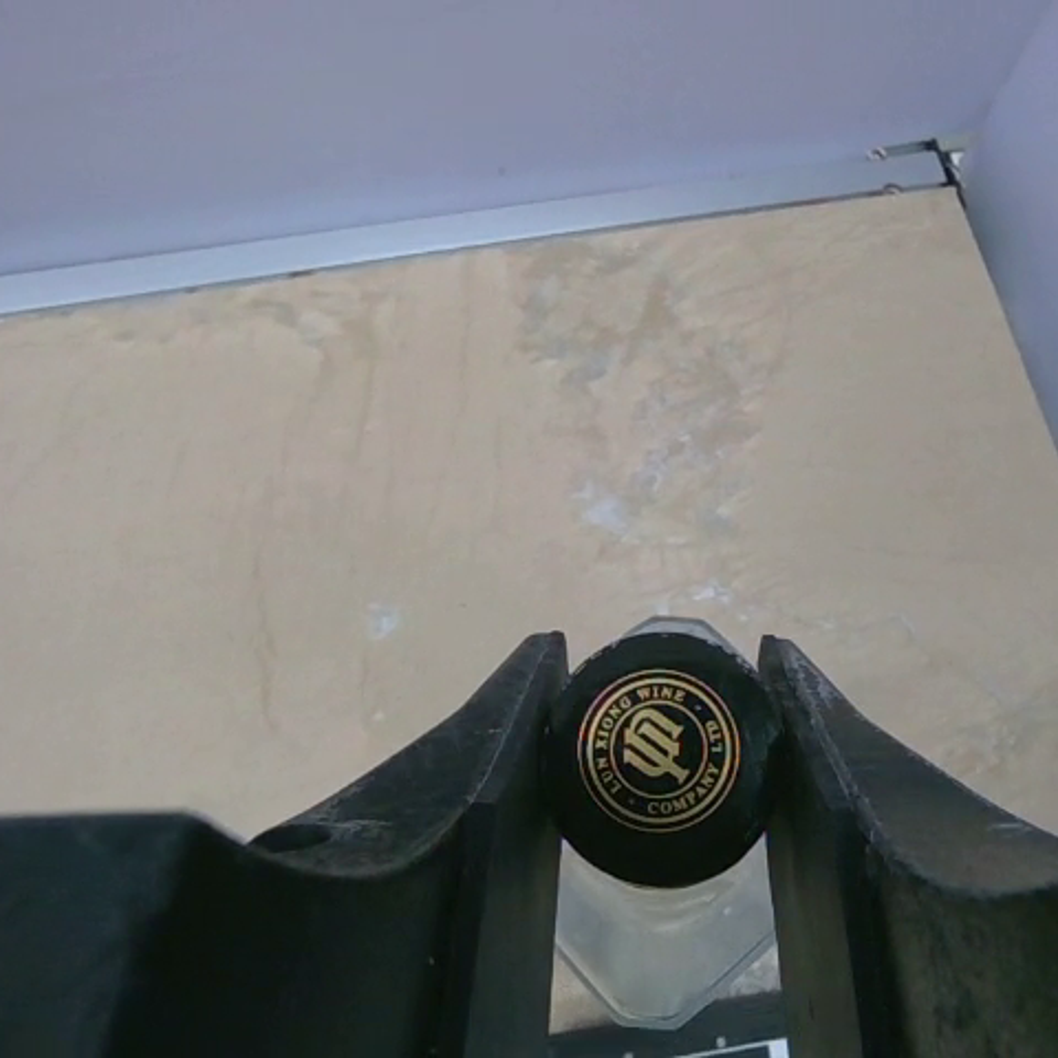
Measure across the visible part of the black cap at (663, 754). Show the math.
Physical span: about 2.5 cm
Opposite edges: (546, 736), (768, 770)
Apparent span = sqrt((768 - 546)^2 + (770 - 736)^2) = 225 px
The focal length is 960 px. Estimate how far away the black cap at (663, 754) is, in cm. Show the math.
Depth = focal length * physical span / apparent span = 960 * 2.5 / 225 = 10.7 cm
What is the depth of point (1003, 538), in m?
0.464
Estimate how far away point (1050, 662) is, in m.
0.446
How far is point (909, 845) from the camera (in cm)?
7.0
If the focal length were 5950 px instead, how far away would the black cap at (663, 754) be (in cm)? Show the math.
Depth = focal length * physical span / apparent span = 5950 * 2.5 / 225 = 66.1 cm
